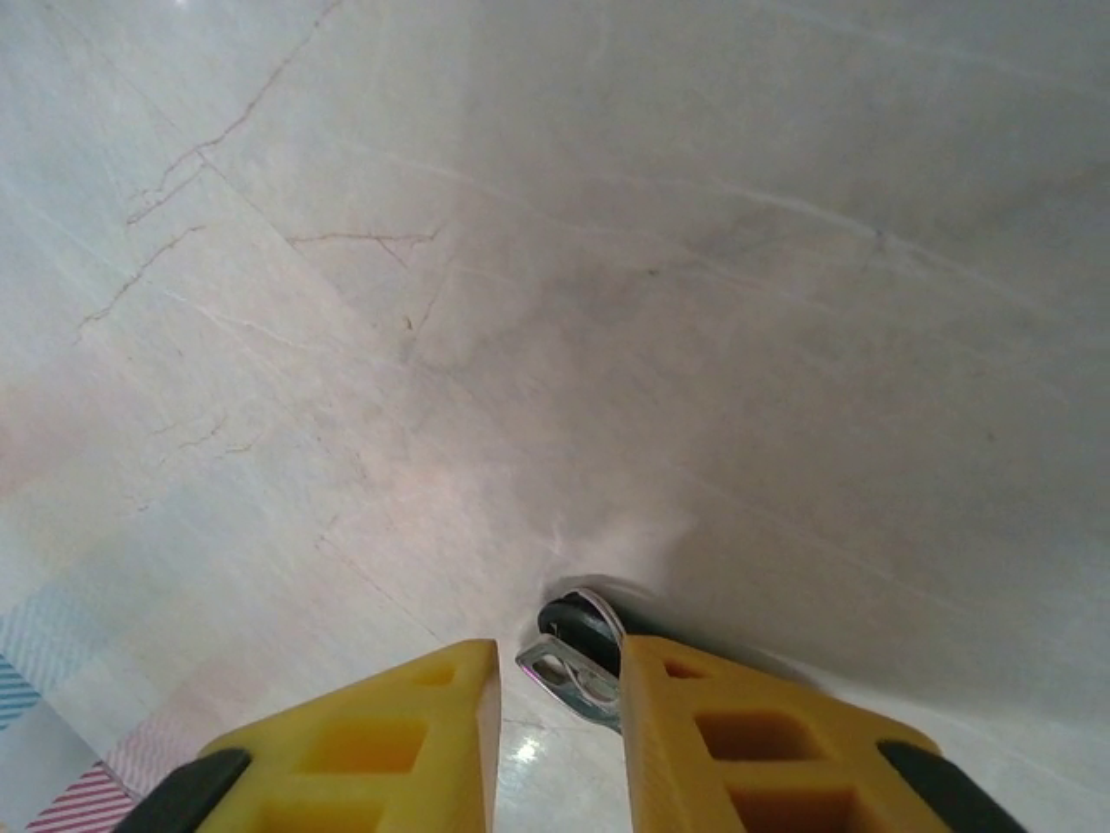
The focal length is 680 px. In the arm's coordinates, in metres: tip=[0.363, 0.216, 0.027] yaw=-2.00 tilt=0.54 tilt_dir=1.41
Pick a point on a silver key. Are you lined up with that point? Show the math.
Silver key: pixel (576, 656)
Where the gripper would land: (598, 613)
Offset right in the picture ≈ -0.002 m
Offset up in the picture ≈ -0.010 m
Picture right, in the arm's axes = (cos(yaw), sin(yaw)) = (cos(-2.00), sin(-2.00)) = (-0.416, -0.909)
Picture up, in the arm's axes = (-sin(yaw), cos(yaw)) = (0.909, -0.416)
Move = offset right × picture right + offset up × picture up = -0.002 × (-0.416, -0.909) + (-0.010) × (0.909, -0.416) = (-0.008, 0.006) m
Goal = tip + move = (0.363, 0.216) + (-0.008, 0.006) = (0.355, 0.222) m
Distance to move = √((-0.008)² + 0.006²) = 0.010 m
Lined up (within 0.02 m)? 0.010 < 0.02, so yes
